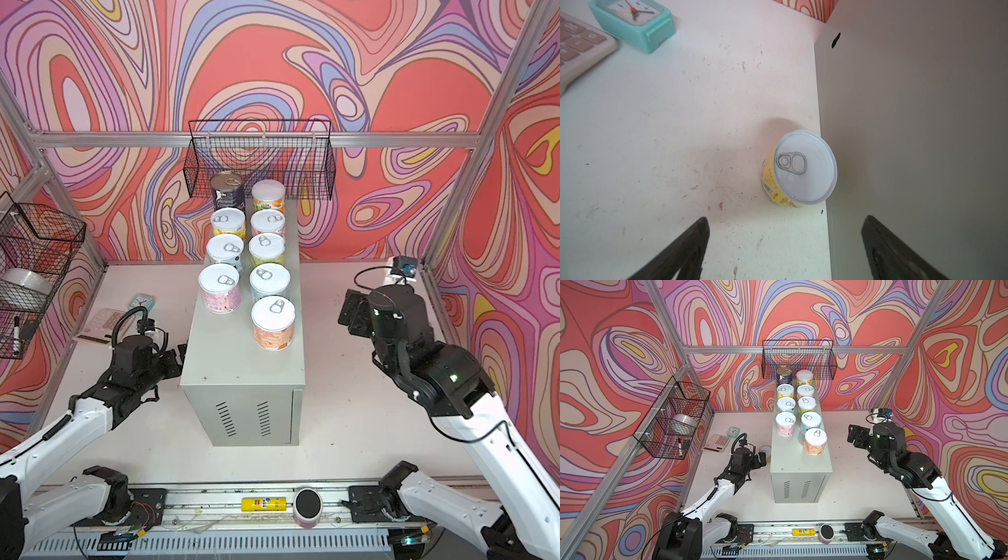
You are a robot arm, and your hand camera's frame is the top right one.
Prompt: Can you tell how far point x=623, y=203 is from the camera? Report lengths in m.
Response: I'd estimate 0.15 meters.

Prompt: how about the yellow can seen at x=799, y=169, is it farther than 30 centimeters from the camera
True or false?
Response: false

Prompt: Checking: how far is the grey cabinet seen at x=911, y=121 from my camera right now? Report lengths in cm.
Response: I'd say 13 centimeters.

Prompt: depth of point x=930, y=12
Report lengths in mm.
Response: Close to 128 millimeters.

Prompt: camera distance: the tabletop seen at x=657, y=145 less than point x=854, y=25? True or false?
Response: true

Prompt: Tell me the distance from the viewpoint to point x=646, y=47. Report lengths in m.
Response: 0.20 meters, roughly.

